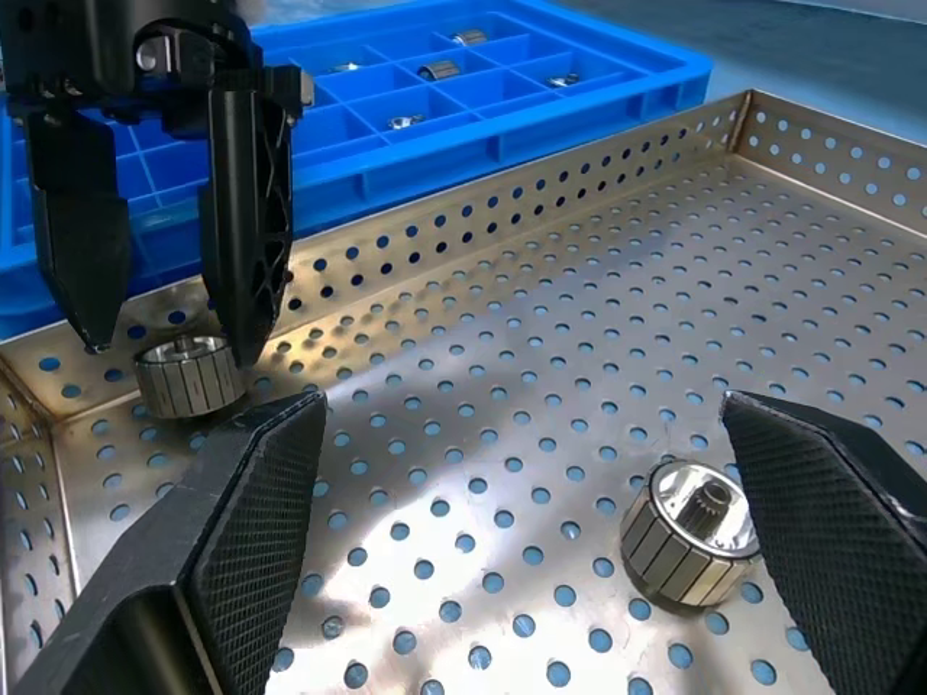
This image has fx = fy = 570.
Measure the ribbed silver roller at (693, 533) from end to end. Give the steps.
True size ≈ 3.9 cm
Edge pixels: (657, 594), (728, 476)
Apparent size = √((728 − 657)² + (594 − 476)²) = 138 px
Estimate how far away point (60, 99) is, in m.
0.147
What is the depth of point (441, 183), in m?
0.265
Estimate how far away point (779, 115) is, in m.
0.332
